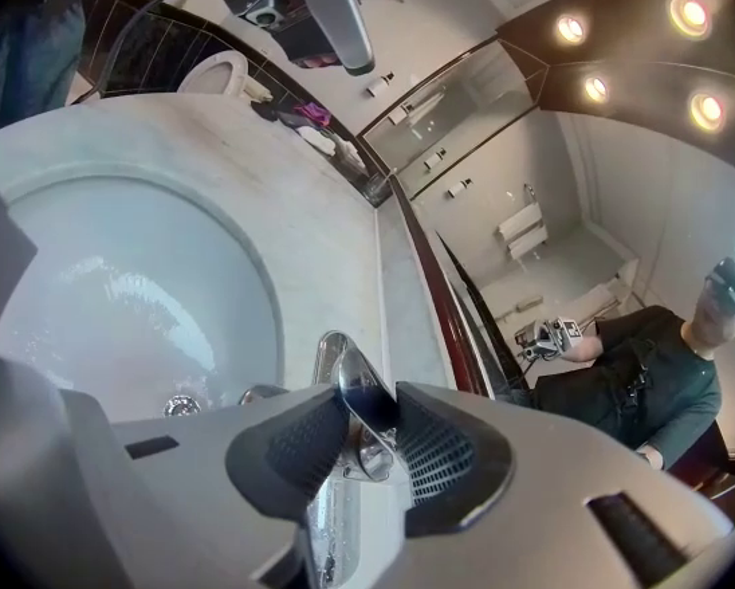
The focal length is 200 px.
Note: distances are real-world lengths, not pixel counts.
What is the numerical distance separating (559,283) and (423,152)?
1.424 meters

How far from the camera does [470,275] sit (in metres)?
1.644

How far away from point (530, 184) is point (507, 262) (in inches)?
25.83

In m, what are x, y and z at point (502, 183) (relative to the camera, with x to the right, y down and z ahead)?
(0.908, -0.737, 1.093)

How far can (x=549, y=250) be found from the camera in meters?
1.363

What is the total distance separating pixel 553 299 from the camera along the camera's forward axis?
122.5 cm

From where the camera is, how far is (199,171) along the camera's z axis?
20.0 centimetres

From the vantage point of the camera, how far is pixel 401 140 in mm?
1027

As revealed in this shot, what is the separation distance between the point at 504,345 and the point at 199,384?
184.7 centimetres

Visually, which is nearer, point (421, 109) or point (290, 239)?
point (290, 239)

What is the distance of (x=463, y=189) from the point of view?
45.59 inches

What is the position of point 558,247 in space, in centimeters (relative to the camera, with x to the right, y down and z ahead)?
(162.2, -37.3, 130.3)

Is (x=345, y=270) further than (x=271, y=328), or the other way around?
(x=345, y=270)

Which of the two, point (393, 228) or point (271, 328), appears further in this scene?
point (393, 228)

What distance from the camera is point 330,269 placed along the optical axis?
332 millimetres

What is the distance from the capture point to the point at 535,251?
1.392 metres

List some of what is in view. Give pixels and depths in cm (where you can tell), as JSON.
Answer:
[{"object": "faucet lever", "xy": [356, 397], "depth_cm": 10.0}, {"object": "basin", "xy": [101, 295]}]

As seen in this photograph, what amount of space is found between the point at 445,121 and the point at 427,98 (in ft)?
0.583
